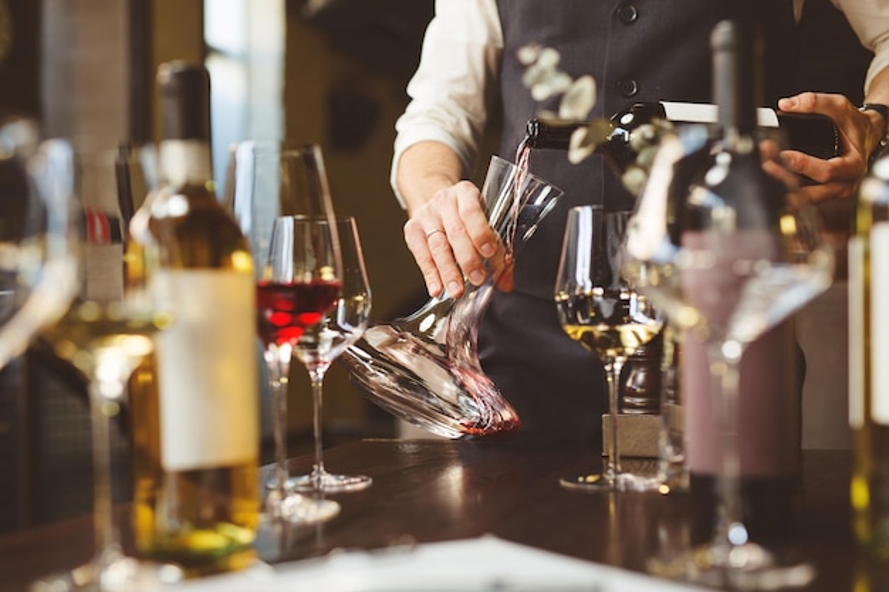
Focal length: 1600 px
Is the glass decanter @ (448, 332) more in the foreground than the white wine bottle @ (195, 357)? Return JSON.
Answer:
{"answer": false}
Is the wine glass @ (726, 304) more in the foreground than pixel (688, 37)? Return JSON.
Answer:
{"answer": true}
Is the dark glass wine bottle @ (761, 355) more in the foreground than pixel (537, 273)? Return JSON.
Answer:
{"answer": true}
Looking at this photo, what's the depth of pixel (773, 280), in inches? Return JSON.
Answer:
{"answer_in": 34.2}
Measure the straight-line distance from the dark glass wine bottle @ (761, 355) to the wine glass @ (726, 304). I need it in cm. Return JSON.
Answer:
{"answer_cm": 7.5}
